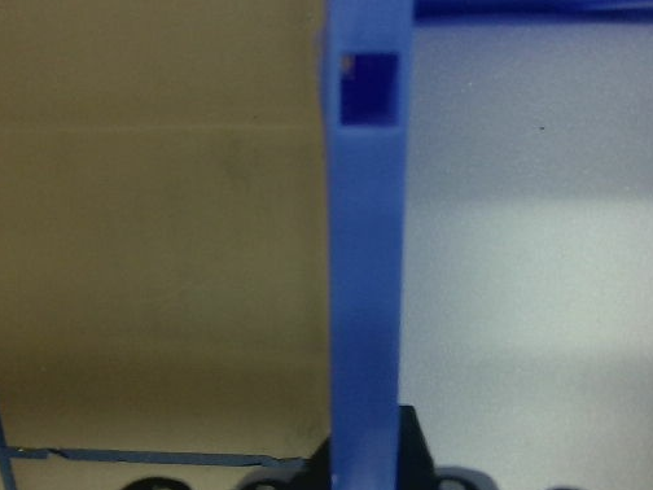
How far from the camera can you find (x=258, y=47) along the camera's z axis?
33.4cm

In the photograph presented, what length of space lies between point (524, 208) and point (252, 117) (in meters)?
0.164

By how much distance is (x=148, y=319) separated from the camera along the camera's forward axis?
1.303 feet

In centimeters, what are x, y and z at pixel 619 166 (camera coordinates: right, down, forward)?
(15.8, -4.2, 32.1)

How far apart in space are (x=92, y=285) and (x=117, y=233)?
0.136 feet

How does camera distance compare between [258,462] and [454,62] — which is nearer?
[454,62]

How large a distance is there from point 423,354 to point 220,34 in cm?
22.5

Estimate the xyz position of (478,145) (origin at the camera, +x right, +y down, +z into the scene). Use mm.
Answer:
(82, -53, 320)

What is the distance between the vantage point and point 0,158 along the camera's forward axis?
36.9 cm

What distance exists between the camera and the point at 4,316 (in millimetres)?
405

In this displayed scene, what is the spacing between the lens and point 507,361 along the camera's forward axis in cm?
37.2

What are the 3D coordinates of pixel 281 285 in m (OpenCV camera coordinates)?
(-0.028, 0.026, 0.382)

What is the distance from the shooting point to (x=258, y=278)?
1.249 feet

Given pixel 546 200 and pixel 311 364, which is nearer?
pixel 546 200

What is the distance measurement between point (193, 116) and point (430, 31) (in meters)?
0.144

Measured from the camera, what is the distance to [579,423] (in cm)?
38.3

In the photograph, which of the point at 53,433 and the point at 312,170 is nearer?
the point at 312,170

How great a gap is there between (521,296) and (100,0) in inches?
11.64

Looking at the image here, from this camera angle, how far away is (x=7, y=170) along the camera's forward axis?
1.217 ft

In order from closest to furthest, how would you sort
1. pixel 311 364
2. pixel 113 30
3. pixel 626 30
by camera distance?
pixel 626 30 → pixel 113 30 → pixel 311 364

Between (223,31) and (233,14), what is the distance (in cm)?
1.1

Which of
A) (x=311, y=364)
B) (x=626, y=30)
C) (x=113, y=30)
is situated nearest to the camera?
(x=626, y=30)

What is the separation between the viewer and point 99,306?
1.302 feet
